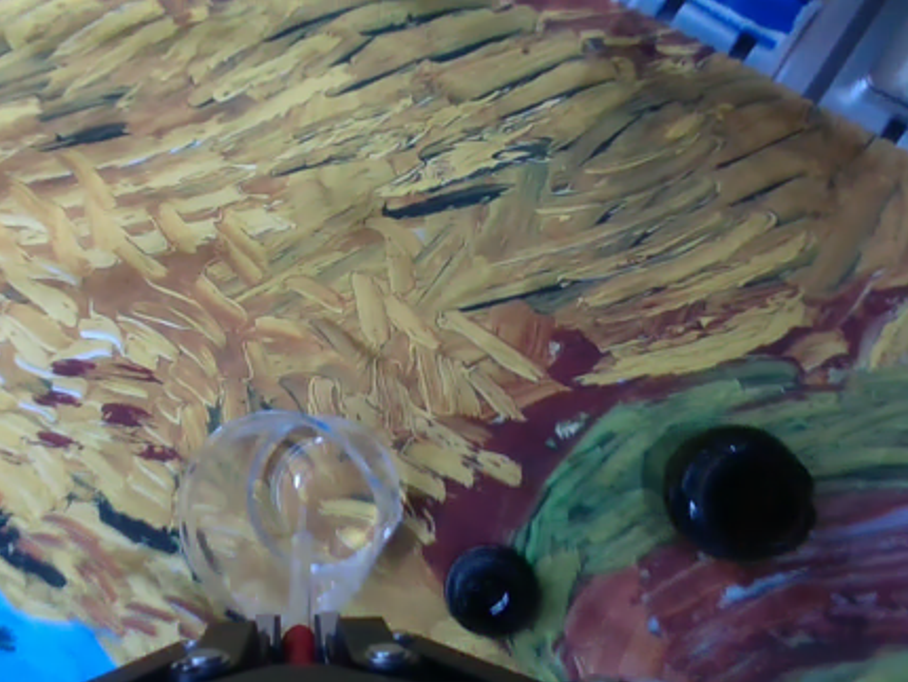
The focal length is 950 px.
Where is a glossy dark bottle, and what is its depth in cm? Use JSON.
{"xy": [735, 476], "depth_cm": 36.1}
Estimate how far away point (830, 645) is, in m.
0.443
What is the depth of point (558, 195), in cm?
47.5
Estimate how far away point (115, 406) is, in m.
0.514
